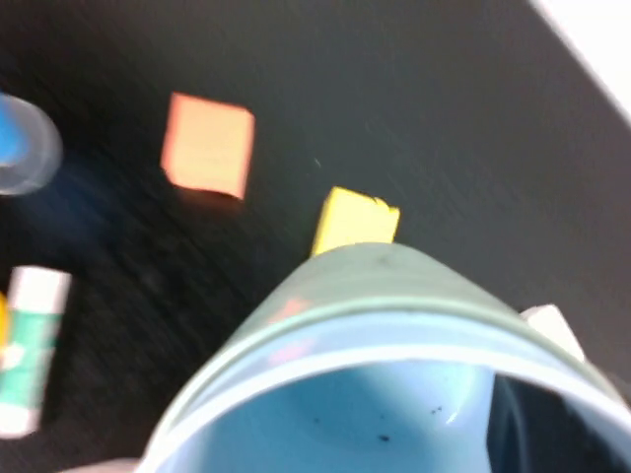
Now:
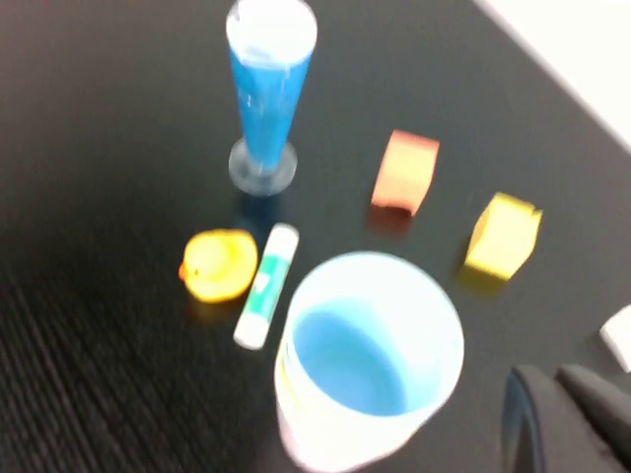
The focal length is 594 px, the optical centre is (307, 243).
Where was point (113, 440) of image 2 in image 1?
out of view
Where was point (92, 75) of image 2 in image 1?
out of view
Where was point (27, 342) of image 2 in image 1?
out of view
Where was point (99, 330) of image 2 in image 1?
out of view
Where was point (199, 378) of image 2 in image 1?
out of view
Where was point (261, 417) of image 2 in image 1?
out of view
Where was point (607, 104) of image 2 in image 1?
out of view
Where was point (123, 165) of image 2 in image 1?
out of view
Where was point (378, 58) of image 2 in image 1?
out of view
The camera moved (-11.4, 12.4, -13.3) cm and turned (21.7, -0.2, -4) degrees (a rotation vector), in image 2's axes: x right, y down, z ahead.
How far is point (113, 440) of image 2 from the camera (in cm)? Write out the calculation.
In image 1: out of view, so can't triangulate
Depth ~ 35.2 cm
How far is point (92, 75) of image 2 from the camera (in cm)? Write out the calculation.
In image 1: out of view, so can't triangulate
Depth ~ 49.4 cm
